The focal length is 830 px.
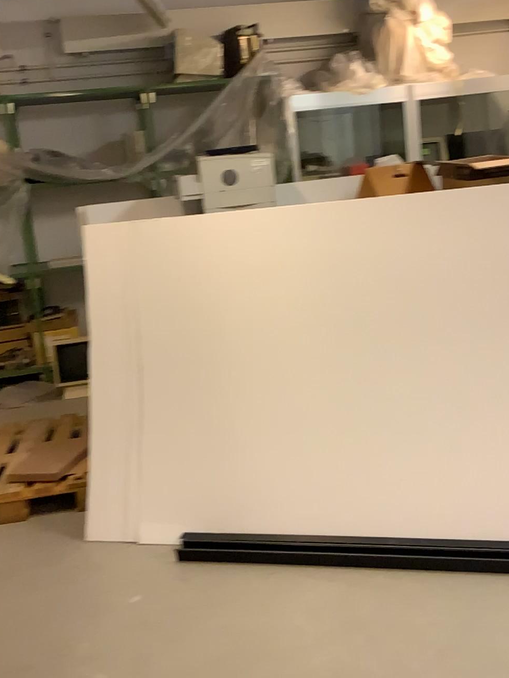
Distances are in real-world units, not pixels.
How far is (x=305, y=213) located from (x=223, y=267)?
428mm

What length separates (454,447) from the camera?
10.7 feet

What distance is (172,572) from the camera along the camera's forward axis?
3293mm

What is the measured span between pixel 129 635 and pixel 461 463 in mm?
1380

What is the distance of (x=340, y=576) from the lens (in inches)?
123

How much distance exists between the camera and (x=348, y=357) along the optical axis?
3.38 m

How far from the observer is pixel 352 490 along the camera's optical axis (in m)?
3.38

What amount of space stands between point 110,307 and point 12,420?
1.69 metres

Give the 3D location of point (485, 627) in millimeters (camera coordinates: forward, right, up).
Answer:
(2702, 742, -924)

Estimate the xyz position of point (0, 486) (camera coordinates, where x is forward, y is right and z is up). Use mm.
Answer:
(4027, -1205, -699)

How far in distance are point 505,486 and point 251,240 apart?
141 cm

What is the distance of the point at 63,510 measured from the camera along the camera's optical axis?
4027 mm

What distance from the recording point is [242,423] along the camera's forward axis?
3.53 meters

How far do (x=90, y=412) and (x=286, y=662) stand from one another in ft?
4.89

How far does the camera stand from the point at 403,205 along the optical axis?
10.7 ft

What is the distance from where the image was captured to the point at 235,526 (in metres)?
3.53

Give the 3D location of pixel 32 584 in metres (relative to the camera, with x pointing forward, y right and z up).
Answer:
(3.30, -0.86, -0.95)

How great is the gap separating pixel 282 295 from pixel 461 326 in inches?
29.4
